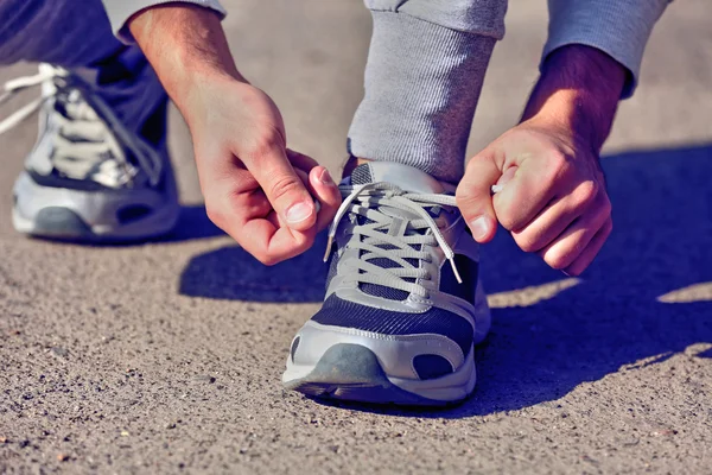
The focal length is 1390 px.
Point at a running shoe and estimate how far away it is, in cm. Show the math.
Location: (394, 297)
Opposite edges: (377, 401), (415, 169)
Size in pixels = √((415 - 377)² + (401 - 169)²) = 235 px
Real size ≈ 14.6 cm
Depth = focal length · real size / size in pixels = 1390 · 14.6 / 235 = 86.4 cm
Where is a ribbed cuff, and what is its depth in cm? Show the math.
Location: (419, 94)
Opposite edges: (408, 164), (431, 23)
Size in pixels = √((431 - 408)² + (164 - 23)²) = 143 px
Real size ≈ 9.4 cm
Depth = focal length · real size / size in pixels = 1390 · 9.4 / 143 = 91.4 cm
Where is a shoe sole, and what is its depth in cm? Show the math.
Location: (375, 384)
Opposite edges: (285, 384), (472, 362)
Size in pixels = √((472 - 285)² + (384 - 362)²) = 188 px
Real size ≈ 11.0 cm
Depth = focal length · real size / size in pixels = 1390 · 11.0 / 188 = 81.3 cm
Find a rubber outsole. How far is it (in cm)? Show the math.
Location: (357, 381)
Opposite edges: (286, 381), (466, 398)
Size in pixels = √((466 - 286)² + (398 - 381)²) = 181 px
Real size ≈ 10.5 cm
Depth = focal length · real size / size in pixels = 1390 · 10.5 / 181 = 80.6 cm
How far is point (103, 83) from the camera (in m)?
1.154
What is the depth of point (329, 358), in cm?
81.1
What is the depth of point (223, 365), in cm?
90.7
